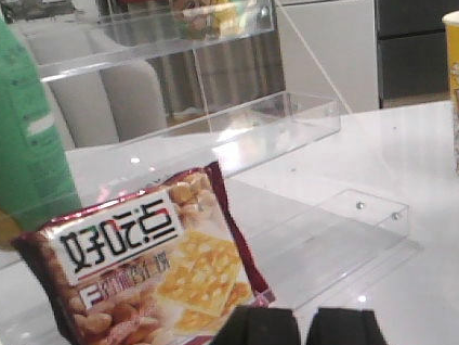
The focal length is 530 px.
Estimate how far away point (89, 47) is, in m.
0.42
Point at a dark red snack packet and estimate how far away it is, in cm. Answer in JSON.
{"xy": [143, 282], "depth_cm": 34.4}
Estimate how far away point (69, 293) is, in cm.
32.0
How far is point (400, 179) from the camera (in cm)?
64.5
